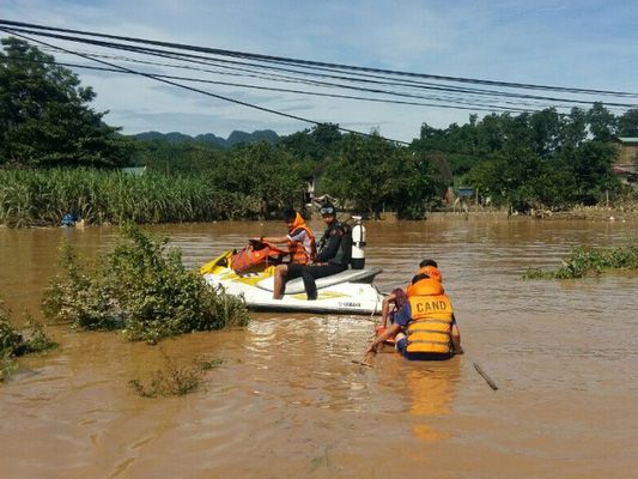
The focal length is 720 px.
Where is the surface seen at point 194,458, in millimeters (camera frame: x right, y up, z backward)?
(-854, -1499, -4914)

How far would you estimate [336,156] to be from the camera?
4164 centimetres

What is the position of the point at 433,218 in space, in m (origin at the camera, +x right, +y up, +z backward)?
(6.79, 1.24, -42.30)

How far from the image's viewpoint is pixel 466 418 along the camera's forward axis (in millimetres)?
5817

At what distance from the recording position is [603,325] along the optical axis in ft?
31.6

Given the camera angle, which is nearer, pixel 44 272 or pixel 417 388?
pixel 417 388

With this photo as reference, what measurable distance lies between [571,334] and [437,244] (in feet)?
47.5

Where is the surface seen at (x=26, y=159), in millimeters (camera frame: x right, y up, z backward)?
(-19161, 5220, -47301)

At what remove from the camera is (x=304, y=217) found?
4343 centimetres

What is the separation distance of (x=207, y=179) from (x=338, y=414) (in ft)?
117

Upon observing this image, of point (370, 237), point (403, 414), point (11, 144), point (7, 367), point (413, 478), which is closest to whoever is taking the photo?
point (413, 478)

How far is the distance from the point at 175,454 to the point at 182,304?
3.94 m

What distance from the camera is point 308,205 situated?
154 ft

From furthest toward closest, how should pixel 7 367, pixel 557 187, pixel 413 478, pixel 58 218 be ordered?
pixel 557 187 → pixel 58 218 → pixel 7 367 → pixel 413 478

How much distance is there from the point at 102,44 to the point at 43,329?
4363mm

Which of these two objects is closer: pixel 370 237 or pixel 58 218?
pixel 370 237

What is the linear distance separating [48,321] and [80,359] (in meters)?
2.32

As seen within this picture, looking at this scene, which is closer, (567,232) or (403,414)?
(403,414)

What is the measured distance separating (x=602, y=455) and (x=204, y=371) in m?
3.77

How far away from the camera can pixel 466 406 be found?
6137 millimetres

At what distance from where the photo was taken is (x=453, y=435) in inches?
213

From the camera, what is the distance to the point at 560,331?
924 cm

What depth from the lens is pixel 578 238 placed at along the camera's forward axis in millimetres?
26414
